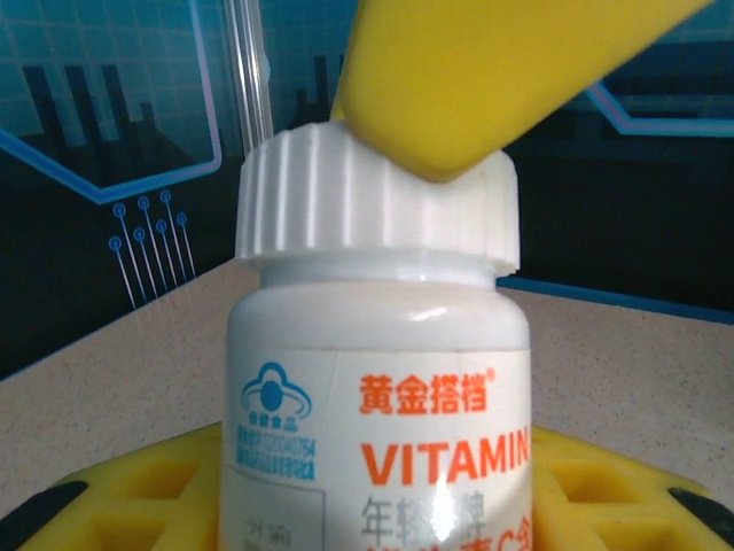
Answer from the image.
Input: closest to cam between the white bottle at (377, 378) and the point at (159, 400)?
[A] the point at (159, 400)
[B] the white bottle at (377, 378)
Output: [B]
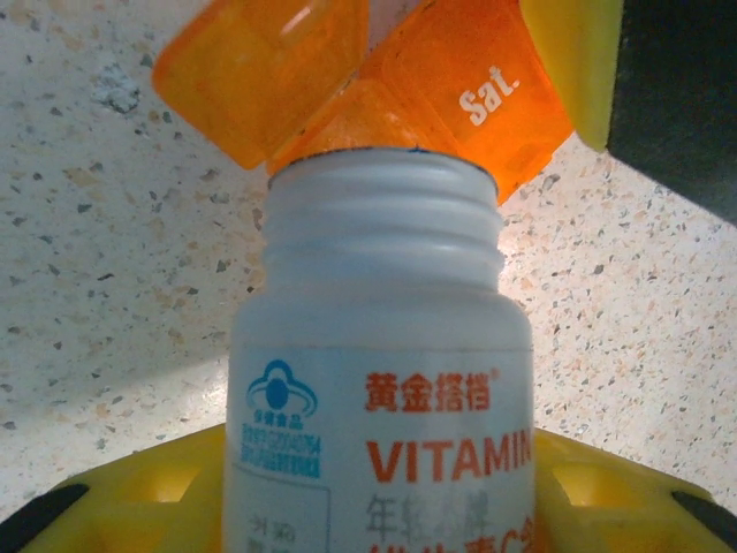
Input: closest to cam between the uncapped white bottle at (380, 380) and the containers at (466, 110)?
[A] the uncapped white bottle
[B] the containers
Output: [A]
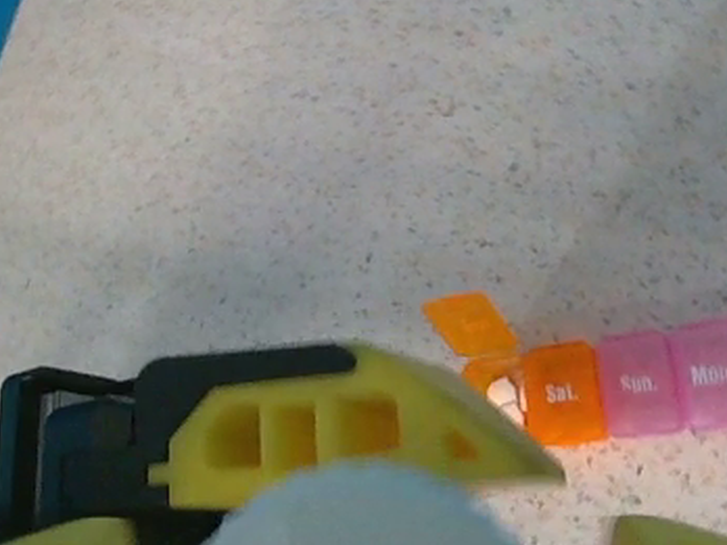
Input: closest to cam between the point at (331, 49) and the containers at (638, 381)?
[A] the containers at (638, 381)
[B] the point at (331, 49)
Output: [A]
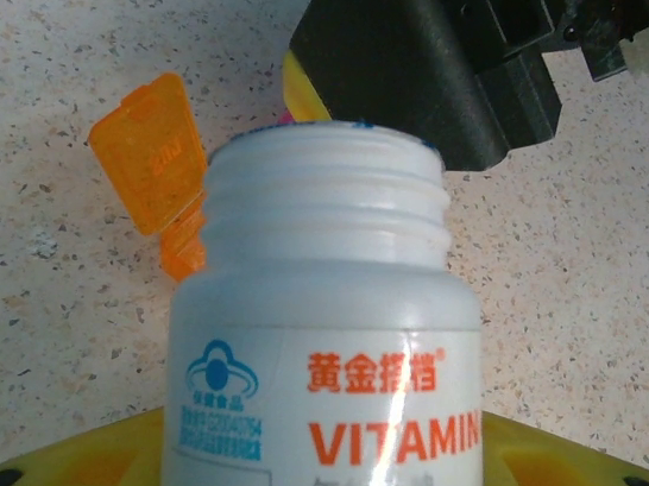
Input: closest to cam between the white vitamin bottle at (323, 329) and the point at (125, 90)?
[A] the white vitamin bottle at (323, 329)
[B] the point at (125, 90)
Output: [A]
